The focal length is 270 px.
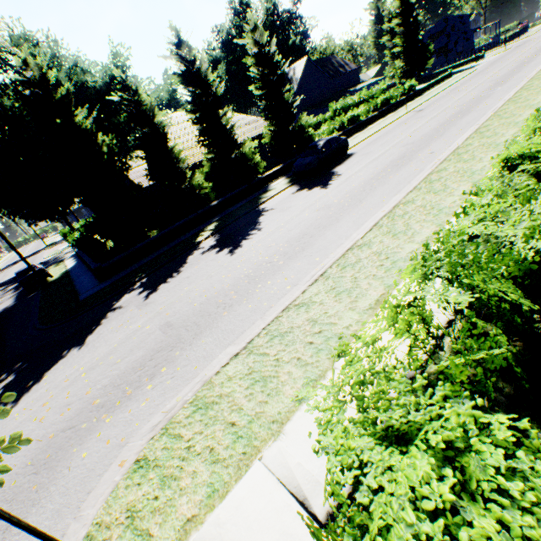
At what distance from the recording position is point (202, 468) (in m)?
3.81

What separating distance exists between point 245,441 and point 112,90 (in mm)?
22384

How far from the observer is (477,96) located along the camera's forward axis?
64.4 feet

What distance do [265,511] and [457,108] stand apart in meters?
24.6

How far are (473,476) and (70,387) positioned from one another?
8.61 meters

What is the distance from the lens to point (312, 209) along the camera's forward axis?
12.0 metres

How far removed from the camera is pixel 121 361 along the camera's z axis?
721 centimetres

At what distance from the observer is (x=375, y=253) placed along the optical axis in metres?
6.85

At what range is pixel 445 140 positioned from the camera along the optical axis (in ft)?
43.8

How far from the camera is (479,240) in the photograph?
332 cm

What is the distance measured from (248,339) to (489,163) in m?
9.61

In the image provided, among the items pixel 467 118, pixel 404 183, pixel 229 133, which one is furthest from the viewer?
pixel 229 133

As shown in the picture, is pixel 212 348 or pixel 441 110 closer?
pixel 212 348

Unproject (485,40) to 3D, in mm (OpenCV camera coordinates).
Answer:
(59897, -63898, 75312)

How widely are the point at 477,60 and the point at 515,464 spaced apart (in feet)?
209

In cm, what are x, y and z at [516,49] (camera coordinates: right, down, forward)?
(3430, -3087, 3778)

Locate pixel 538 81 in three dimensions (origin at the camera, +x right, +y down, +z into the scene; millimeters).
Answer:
(15887, -11219, 16062)

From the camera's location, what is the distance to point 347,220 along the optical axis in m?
9.55

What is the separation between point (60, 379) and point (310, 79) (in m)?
56.5

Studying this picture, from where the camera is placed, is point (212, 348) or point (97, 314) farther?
point (97, 314)

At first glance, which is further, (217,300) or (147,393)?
(217,300)

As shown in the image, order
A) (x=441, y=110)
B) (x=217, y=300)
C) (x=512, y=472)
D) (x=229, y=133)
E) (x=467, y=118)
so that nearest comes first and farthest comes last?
(x=512, y=472), (x=217, y=300), (x=467, y=118), (x=229, y=133), (x=441, y=110)

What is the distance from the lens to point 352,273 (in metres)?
6.48
